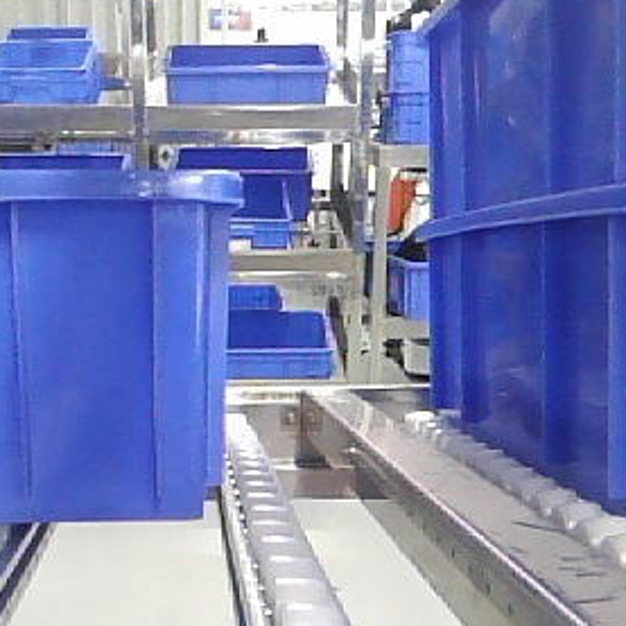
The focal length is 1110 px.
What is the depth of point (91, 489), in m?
0.560
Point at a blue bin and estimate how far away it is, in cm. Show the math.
Pixel: (55, 299)
Edge pixels: (63, 172), (63, 518)
Size in the image = 518 - 172 = 346 px
Real size ~ 16.9 cm
Distance from the camera = focal length * real size / size in the image = 1110 * 16.9 / 346 = 54.2 cm
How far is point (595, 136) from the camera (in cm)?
57.5
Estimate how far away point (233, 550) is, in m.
0.592
